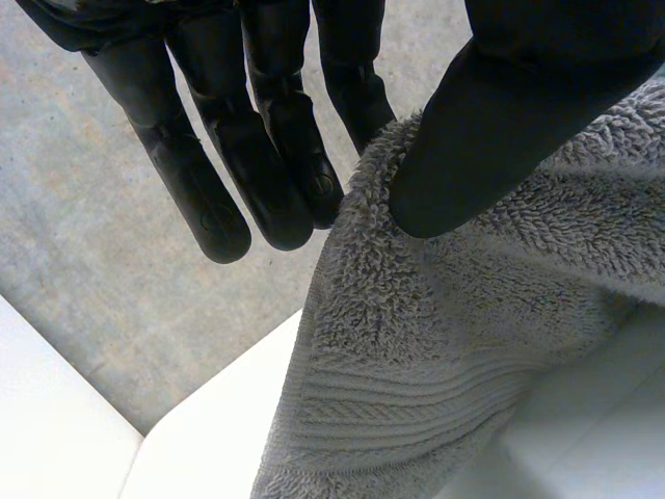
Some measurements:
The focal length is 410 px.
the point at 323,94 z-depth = 70.2 centimeters
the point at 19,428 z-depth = 49.3 centimeters
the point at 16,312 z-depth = 62.7 centimeters
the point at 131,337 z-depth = 68.3 centimeters
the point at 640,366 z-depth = 23.4 centimeters
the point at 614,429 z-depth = 21.5 centimeters
